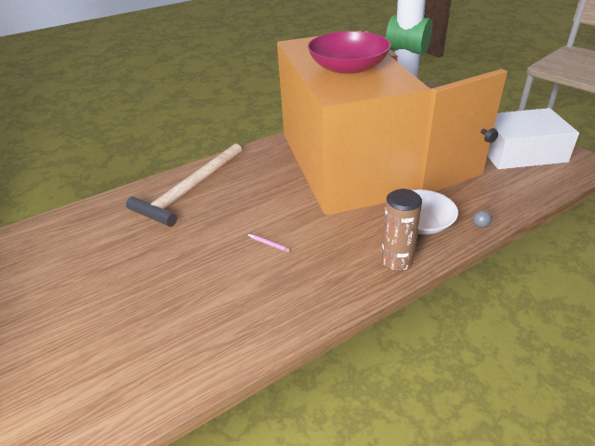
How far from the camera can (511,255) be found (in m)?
1.83

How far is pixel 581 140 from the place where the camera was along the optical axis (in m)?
2.46

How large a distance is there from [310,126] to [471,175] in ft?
1.16

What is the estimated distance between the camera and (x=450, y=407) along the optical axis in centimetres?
135.6

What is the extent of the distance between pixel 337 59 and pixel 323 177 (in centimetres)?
20.1

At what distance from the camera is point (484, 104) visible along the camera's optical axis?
0.84 m

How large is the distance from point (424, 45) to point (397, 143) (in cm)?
39.7

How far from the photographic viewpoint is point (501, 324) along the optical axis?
5.156ft

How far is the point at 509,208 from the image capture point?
87.4cm

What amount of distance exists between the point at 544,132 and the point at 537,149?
0.116 ft

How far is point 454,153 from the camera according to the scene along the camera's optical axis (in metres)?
0.88

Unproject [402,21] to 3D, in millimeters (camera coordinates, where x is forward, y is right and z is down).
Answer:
(1062, 240, -461)

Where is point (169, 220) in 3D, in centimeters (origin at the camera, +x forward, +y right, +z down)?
(87.2, -23.6, -0.5)

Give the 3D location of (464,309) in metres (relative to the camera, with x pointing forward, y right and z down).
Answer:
(1.629, 0.588, 0.305)

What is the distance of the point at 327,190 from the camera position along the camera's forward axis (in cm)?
85.2

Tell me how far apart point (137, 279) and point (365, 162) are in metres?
0.44

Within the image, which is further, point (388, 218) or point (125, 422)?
point (388, 218)

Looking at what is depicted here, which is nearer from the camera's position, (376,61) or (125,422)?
(125,422)

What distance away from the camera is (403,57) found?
3.639 ft

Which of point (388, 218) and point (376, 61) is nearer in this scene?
point (388, 218)

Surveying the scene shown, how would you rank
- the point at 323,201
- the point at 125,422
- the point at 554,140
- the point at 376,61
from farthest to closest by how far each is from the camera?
the point at 554,140
the point at 323,201
the point at 376,61
the point at 125,422

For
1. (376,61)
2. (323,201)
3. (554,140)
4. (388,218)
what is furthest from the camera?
(554,140)

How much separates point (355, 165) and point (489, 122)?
0.916ft
